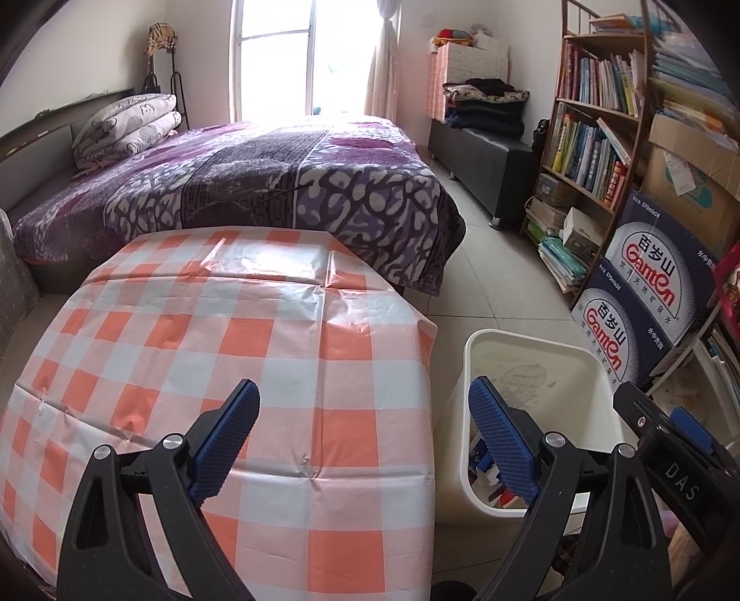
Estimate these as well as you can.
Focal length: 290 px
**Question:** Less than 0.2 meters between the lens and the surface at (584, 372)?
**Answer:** no

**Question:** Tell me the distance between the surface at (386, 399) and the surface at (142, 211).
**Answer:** Straight line: 0.655 meters.

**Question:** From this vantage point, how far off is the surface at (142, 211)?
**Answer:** Depth: 0.483 meters.

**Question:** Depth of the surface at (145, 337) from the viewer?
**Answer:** I'd say 0.280 meters.

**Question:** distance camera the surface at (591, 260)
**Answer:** It's 0.706 meters away.

